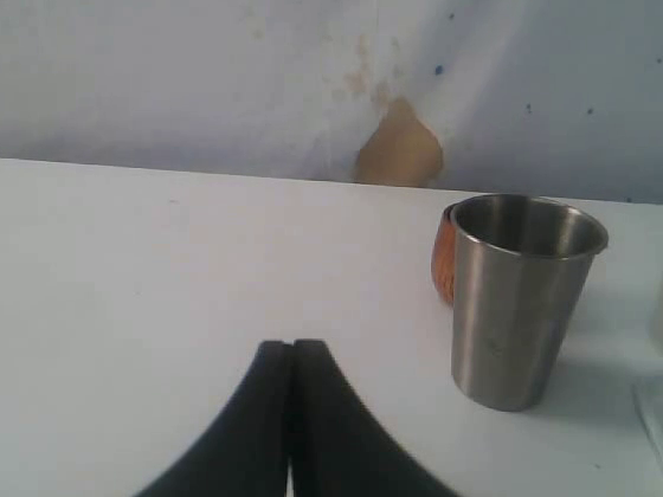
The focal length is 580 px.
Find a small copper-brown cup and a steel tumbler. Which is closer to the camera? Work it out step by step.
Small copper-brown cup: at (444, 262), depth ≈ 44.3 cm
Steel tumbler: at (521, 303), depth ≈ 32.5 cm
Compare the depths: 32.5 < 44.3
Closer: steel tumbler
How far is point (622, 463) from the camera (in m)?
0.337
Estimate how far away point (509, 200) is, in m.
0.380
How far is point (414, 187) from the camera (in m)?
0.730
